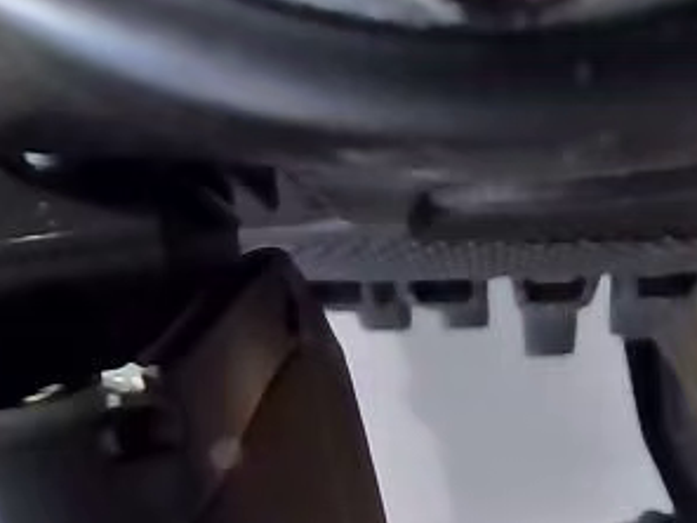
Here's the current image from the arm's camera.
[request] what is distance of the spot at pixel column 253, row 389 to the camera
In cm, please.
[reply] Its depth is about 6.5 cm.
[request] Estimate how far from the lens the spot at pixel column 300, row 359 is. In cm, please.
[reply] About 7.2 cm.
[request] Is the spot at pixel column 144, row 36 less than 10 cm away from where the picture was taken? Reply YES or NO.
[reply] YES.
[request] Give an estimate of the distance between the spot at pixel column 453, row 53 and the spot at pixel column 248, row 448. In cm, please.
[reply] Roughly 3.7 cm.
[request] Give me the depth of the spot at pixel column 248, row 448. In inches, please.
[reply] Its depth is about 2.5 in.
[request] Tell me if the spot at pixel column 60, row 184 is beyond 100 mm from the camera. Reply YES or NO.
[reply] NO.
